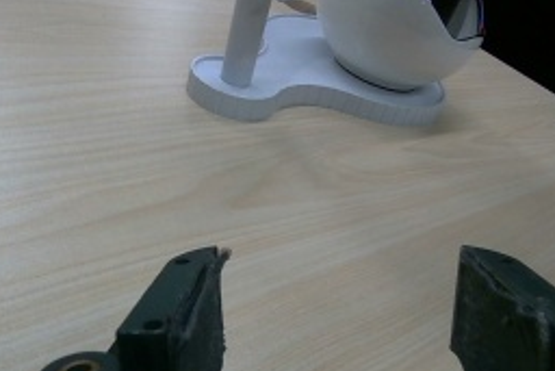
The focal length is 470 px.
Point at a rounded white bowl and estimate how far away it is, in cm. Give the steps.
Position in the image: (391, 42)
Endpoints: (328, 39), (480, 39)
Size in pixels = 480 - 328 = 152 px
Physical size: about 11.0 cm
Distance = focal length * physical size / size in pixels = 470 * 11.0 / 152 = 34.0 cm
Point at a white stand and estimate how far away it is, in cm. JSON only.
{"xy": [280, 79], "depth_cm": 32.5}
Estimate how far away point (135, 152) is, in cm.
23.9
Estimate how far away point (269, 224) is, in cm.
23.2
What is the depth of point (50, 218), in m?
0.19
